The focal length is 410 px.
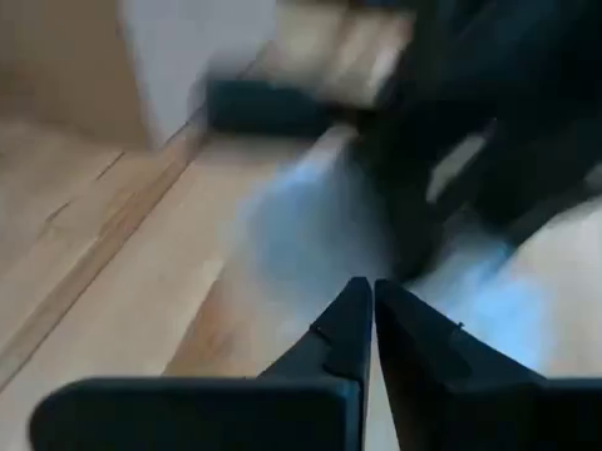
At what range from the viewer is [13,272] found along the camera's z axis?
27.0 cm

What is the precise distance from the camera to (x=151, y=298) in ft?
0.850

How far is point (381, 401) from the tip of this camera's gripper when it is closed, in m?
0.137

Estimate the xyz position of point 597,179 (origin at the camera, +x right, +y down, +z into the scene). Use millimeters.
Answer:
(80, -12, 102)

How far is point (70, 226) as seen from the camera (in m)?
0.298

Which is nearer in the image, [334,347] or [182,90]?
[334,347]

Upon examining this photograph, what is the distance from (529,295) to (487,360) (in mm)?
245

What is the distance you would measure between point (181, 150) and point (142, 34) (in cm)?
9.5

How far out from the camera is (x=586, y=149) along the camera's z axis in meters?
0.102

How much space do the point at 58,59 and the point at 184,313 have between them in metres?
0.218

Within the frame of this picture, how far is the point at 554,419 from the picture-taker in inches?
1.29

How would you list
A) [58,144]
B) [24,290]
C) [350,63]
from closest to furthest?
1. [24,290]
2. [58,144]
3. [350,63]

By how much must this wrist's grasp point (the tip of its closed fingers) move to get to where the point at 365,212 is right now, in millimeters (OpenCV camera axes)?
(5, -25, 50)

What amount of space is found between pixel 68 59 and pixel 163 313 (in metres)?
0.206

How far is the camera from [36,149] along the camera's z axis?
354 mm

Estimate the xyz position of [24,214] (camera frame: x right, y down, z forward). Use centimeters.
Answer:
(-19.4, -0.7, 30.4)

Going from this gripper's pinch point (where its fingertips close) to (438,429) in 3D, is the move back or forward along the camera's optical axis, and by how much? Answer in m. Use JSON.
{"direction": "back", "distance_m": 0.050}

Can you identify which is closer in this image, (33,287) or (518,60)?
(518,60)

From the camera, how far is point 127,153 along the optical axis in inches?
13.99

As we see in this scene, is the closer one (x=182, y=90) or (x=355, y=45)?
(x=182, y=90)

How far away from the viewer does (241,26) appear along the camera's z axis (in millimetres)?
431

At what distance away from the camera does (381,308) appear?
0.288 feet

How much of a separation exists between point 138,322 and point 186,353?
0.121ft

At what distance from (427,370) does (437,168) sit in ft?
0.300

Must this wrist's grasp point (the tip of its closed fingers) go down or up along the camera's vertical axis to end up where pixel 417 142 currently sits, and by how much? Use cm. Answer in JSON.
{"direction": "up", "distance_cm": 4.8}

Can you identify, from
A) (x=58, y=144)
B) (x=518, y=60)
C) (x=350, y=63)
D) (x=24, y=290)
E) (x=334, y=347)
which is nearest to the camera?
(x=334, y=347)

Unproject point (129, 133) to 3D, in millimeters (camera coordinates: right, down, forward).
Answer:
(-138, -75, 345)
